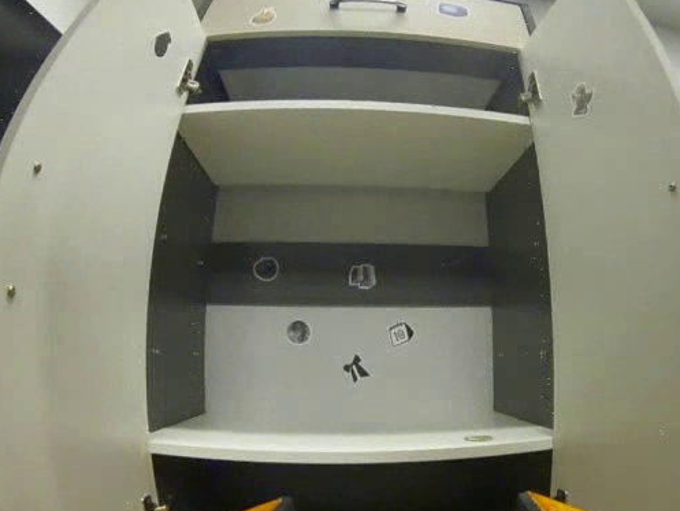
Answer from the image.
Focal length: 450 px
<question>Depth of the spot at pixel (673, 254) from the viewer? (Unit: cm)</question>
<answer>24.7 cm.</answer>
<question>Depth of the spot at pixel (605, 171) from the viewer? (Unit: cm)</question>
<answer>34.1 cm.</answer>
<question>Depth of the spot at pixel (677, 440) from the viewer? (Unit: cm)</question>
<answer>21.0 cm.</answer>
<question>Depth of the spot at pixel (177, 351) from the viewer? (Unit: cm)</question>
<answer>54.7 cm.</answer>
<question>Depth of the spot at pixel (437, 140) from the viewer? (Unit: cm)</question>
<answer>56.7 cm.</answer>
<question>Depth of the spot at pixel (344, 71) from the viewer? (Unit: cm)</question>
<answer>62.5 cm.</answer>
<question>Give me the depth of the spot at pixel (33, 259). (Unit: cm)</question>
<answer>Roughly 24.2 cm from the viewpoint.</answer>
<question>Compute the norm of the vector from the spot at pixel (677, 440) to the spot at pixel (177, 351). (Unit: cm)</question>
<answer>About 56.6 cm.</answer>
